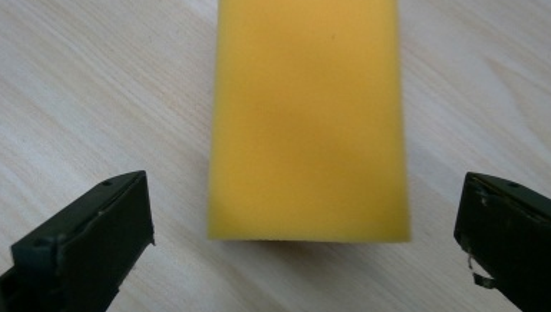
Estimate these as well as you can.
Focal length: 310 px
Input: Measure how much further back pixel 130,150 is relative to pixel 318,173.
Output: The gap is 34 mm.
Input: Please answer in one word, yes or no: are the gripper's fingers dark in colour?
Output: Yes
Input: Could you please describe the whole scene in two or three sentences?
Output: A yellow, rectangular block that looks like foam or sponge rests on a light surface with a wood-grain pattern. Two dark gripper fingers, somewhat worn at the edges, reach in from the lower left and lower right, one on each side of the block.
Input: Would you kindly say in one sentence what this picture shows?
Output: The picture shows a yellow, sponge-like block on a pale wood-grain surface, with the two dark fingers of a gripper on either side.
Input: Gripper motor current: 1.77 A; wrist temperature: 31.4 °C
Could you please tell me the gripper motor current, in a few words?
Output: It is 1.77 A.
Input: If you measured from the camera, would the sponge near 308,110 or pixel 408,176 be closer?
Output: The sponge near 308,110 is in front.
